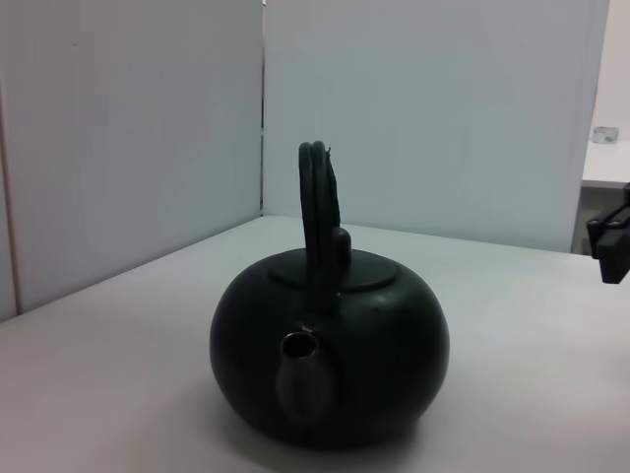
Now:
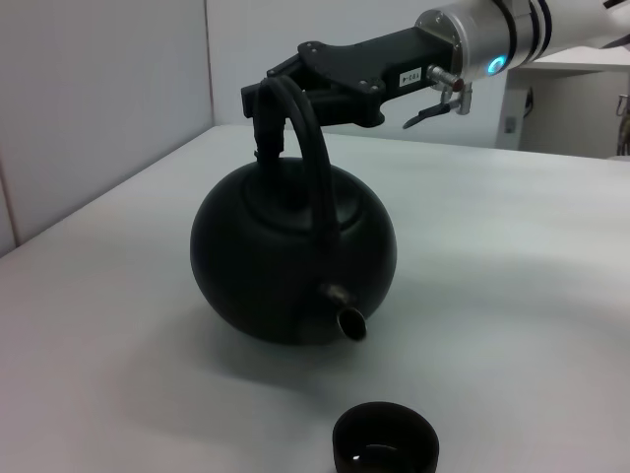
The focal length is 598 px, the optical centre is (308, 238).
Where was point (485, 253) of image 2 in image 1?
[559, 363]
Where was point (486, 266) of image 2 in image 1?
[561, 378]
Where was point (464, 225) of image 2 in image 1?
[532, 329]
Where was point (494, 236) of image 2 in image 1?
[570, 343]
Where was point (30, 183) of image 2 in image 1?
[42, 249]
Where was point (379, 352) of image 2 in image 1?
out of view
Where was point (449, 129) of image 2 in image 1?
[514, 230]
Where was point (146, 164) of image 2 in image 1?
[180, 246]
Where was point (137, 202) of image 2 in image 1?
[159, 281]
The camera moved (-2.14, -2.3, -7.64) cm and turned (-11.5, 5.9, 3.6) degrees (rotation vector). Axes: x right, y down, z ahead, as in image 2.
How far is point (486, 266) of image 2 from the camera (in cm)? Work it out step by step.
Match in image 1: (561, 378)
Lens distortion: small
With the camera's turn undone = (561, 378) rotated by (11.5, -5.9, -3.6) degrees = (490, 239)
Disparity in y = 239 - 266 = -27 px
Pixels from centre = 239 - 238 = 1 px
Depth = (focal length * move down - pixels from centre * move ahead) / disparity = (598 * (-2.3) - 1 * (-7.64)) / (-27) = (-1375.4 - (-7.64)) / (-27) = -1367.76 / (-27) = 50.7 cm
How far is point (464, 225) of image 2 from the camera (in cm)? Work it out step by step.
Match in image 1: (532, 329)
Lens distortion: small
With the camera's turn undone = (532, 329) rotated by (11.5, -5.9, -3.6) degrees = (464, 195)
Disparity in y = 195 - 225 = -30 px
Pixels from centre = 195 - 238 = -43 px
Depth = (focal length * move down - pixels from centre * move ahead) / disparity = (598 * (-2.3) - (-43) * (-7.64)) / (-30) = (-1375.4 - 328.52) / (-30) = -1703.92 / (-30) = 56.8 cm
